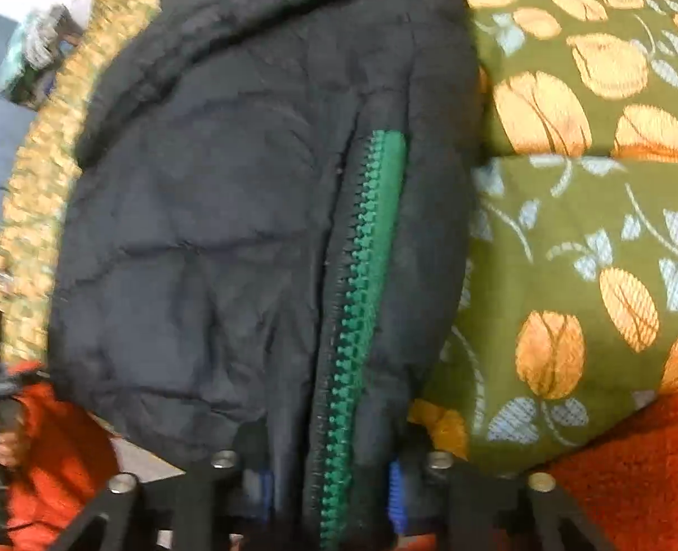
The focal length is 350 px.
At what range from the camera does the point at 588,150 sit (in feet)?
0.378

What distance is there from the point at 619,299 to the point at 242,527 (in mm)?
138

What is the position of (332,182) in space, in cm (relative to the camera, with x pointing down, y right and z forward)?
(-2.9, -0.2, 10.6)

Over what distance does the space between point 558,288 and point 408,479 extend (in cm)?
8.5

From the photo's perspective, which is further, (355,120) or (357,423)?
(355,120)

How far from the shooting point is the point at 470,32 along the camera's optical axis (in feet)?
0.481

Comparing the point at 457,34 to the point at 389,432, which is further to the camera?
the point at 457,34

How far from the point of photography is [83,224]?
0.288 m

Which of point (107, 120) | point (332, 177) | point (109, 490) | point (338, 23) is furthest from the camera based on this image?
point (107, 120)

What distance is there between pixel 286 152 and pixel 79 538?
7.13 inches

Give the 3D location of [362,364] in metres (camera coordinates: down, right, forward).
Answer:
(0.023, 0.006, 0.087)

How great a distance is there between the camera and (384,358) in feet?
0.285

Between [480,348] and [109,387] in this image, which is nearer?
[480,348]

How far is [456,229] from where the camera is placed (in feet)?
0.324

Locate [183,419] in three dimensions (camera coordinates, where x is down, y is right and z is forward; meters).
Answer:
(0.075, -0.082, 0.157)

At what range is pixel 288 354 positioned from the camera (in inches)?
3.65

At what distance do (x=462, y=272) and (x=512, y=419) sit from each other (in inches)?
2.31

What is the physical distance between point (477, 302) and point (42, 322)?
0.597 metres

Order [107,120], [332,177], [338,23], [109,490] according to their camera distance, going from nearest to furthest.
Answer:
1. [109,490]
2. [332,177]
3. [338,23]
4. [107,120]

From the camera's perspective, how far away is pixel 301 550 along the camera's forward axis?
2.82 inches

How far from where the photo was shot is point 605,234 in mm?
102

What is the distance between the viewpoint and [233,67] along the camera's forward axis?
0.213 meters

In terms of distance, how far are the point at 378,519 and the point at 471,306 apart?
80mm
